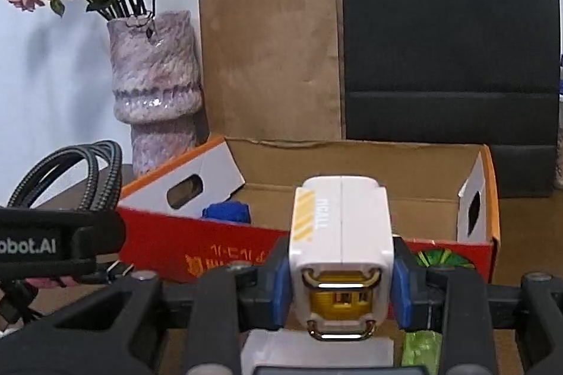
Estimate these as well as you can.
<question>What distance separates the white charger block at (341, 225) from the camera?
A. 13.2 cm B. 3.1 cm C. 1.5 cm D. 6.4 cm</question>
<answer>A.</answer>
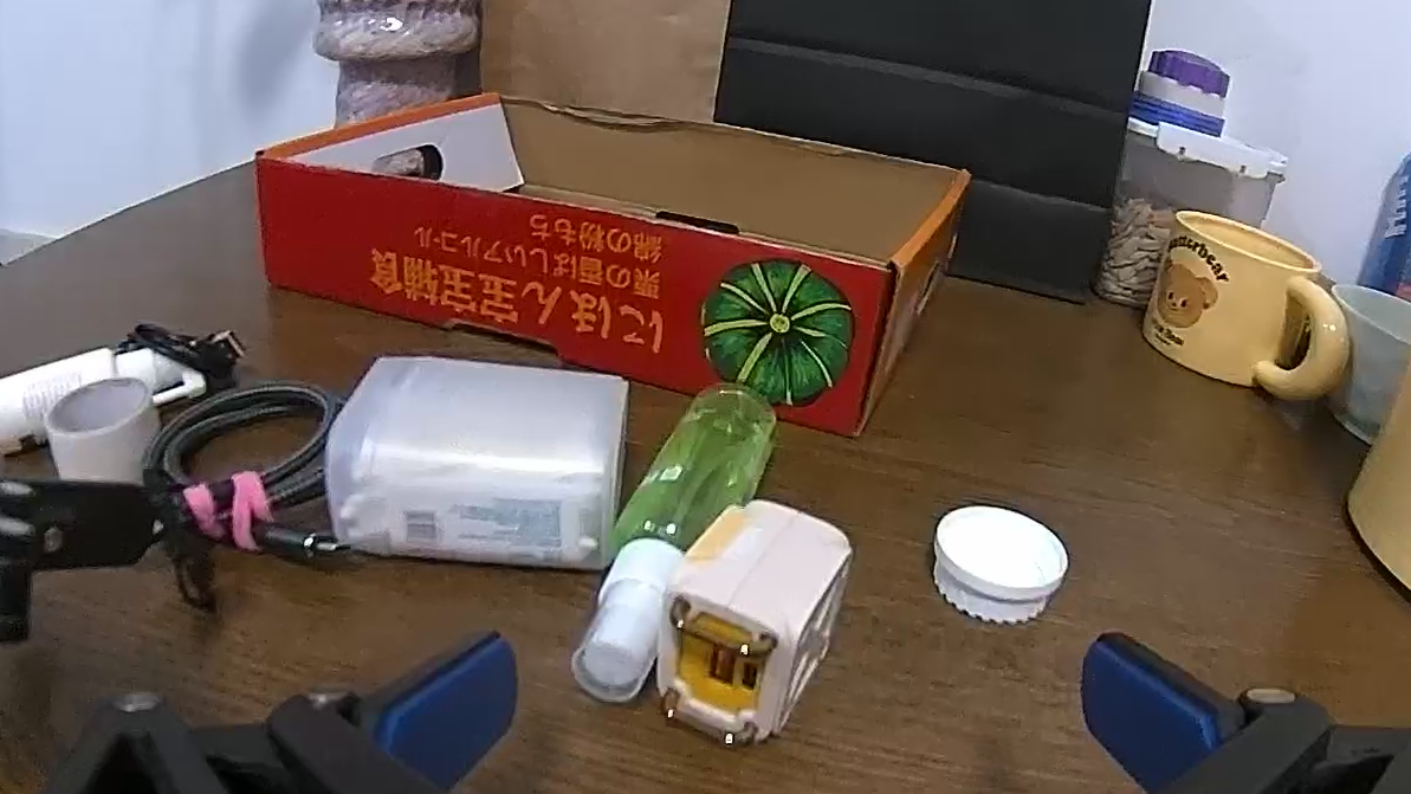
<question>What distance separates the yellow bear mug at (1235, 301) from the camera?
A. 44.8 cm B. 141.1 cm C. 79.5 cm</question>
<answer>A.</answer>
